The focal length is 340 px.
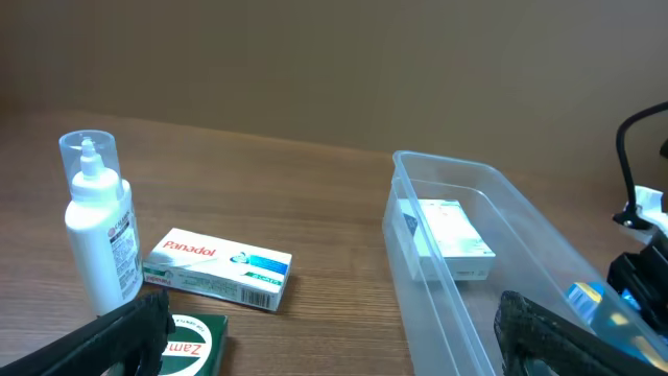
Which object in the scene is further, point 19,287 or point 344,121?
point 344,121

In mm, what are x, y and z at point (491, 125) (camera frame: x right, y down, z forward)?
(290, -117, 628)

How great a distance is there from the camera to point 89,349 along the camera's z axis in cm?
6.6

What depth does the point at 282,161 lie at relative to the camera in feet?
1.756

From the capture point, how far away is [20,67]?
516 millimetres

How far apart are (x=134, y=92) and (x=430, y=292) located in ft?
1.806

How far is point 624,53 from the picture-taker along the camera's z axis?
575 millimetres

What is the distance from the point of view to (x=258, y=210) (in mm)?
415

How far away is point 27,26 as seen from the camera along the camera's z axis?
1.605ft

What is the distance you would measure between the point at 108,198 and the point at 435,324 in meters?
0.240

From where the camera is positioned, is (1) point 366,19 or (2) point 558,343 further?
(1) point 366,19

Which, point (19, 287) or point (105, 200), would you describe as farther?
point (19, 287)

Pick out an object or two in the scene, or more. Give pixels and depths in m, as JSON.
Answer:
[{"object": "bottle", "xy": [98, 235], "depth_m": 0.222}, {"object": "green Zam box", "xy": [192, 343], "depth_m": 0.228}, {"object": "Panadol box", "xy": [219, 268], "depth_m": 0.287}]

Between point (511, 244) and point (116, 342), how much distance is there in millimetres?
369

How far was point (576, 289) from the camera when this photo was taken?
0.896 feet

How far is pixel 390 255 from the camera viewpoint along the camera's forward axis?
1.232ft

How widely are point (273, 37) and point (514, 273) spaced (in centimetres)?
46.1

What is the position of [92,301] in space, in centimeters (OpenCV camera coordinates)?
(-18.2, 8.4, 25.1)
